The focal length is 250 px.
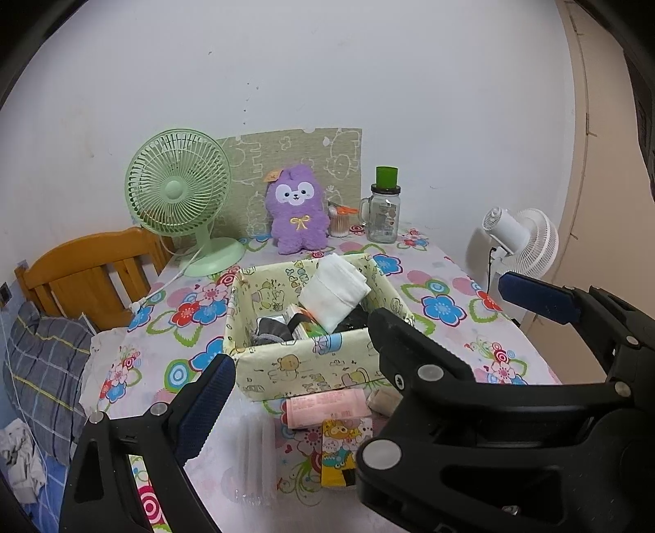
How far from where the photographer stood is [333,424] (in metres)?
0.23

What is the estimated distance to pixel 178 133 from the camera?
323 millimetres

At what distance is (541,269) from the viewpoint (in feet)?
1.88

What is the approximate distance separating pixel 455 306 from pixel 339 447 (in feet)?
1.05

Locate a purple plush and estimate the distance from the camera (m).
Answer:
(298, 211), 0.553 m

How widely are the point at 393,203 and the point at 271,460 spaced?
55.6cm

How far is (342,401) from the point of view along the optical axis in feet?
0.88

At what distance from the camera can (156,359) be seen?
1.044 ft

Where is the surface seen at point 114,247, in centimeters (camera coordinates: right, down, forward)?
(-65.4, -11.8, 55.0)

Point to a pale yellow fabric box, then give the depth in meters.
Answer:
[310, 362], 0.240 meters

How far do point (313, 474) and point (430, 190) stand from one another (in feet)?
2.55

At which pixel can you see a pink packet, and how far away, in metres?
[325,405], 0.263 metres

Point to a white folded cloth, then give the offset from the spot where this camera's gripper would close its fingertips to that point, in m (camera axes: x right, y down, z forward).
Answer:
(334,293), offset (0.005, -0.026, 0.195)

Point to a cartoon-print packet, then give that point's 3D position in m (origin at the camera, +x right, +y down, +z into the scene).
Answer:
(339, 455), at (0.009, 0.160, 0.201)

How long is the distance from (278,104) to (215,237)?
15.87 inches

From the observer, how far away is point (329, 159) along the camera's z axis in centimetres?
60.8

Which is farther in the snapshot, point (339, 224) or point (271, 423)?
point (339, 224)

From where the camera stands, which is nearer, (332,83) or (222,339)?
(222,339)

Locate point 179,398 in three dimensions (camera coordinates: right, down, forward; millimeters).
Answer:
(-56, 41, 75)

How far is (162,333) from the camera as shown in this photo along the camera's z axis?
36.6 centimetres

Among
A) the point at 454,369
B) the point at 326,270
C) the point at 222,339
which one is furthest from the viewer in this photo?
the point at 222,339

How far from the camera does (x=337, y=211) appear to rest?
58.7 cm
